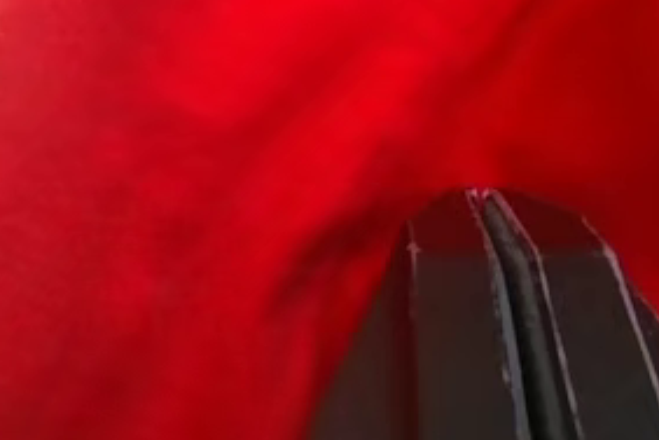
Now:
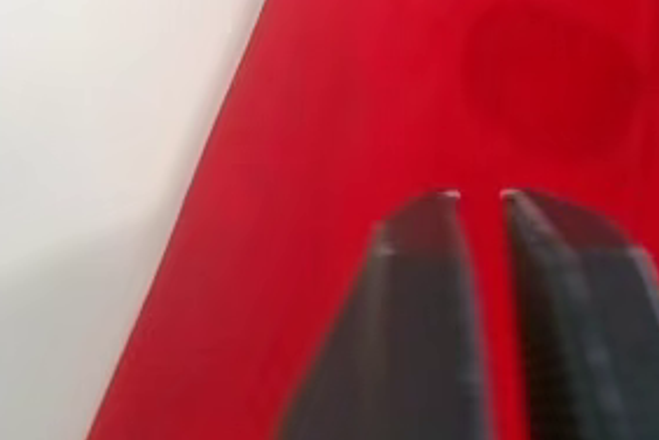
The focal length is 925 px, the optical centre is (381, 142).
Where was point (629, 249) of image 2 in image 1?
on the gripper
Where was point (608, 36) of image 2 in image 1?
out of view
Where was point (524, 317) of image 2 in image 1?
on the gripper
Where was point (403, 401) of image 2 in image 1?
on the gripper
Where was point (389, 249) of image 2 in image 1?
on the gripper
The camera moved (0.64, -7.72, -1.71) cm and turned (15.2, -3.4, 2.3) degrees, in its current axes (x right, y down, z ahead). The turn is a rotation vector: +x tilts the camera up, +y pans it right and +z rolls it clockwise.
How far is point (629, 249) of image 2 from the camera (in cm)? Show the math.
Match in image 1: it moves with the camera, so can't triangulate
Estimated depth ≈ 7.7 cm
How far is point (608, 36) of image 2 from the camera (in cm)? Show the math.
Match in image 1: out of view, so can't triangulate
Estimated depth ≈ 18.3 cm
